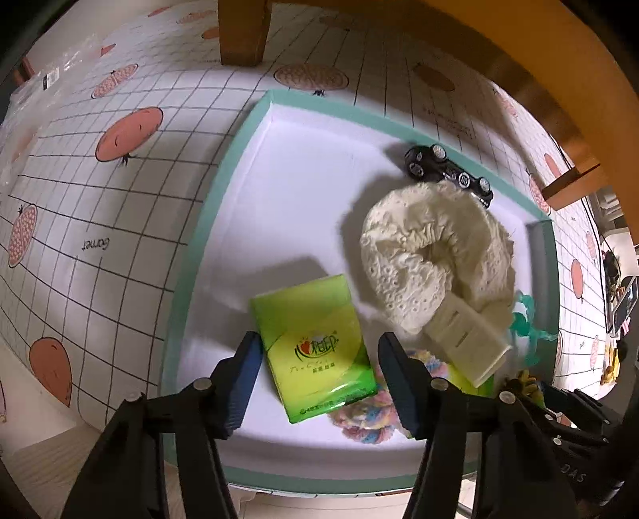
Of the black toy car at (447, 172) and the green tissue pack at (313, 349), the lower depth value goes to the green tissue pack.
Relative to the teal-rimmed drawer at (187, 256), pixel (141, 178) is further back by 3.0 cm.
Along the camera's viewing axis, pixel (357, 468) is 11.8 cm out.
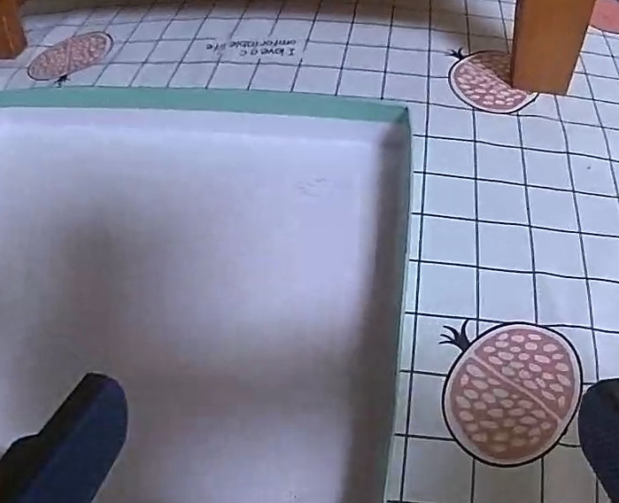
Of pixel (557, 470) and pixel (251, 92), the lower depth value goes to pixel (557, 470).
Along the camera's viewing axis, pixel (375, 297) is 25.2 cm out.
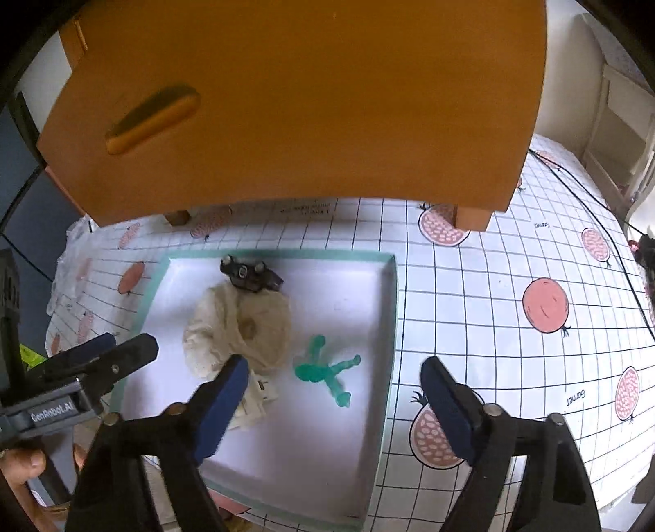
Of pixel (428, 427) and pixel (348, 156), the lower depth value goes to pixel (348, 156).
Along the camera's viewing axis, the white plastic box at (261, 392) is 18.6 cm out.
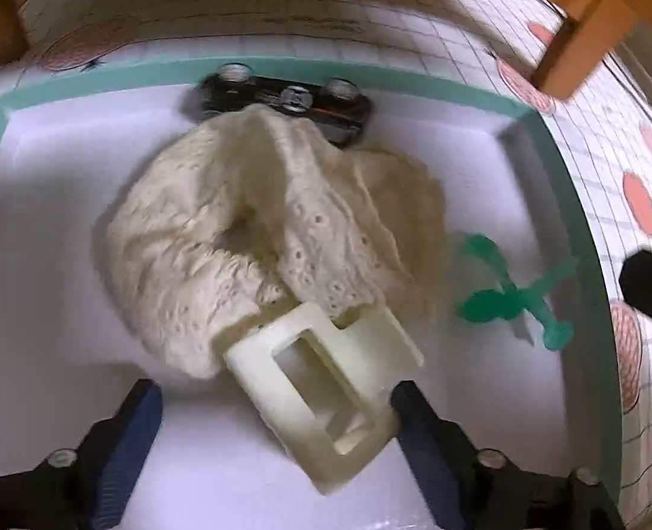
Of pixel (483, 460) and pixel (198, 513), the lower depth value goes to pixel (483, 460).
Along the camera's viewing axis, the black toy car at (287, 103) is 13.3 cm out.
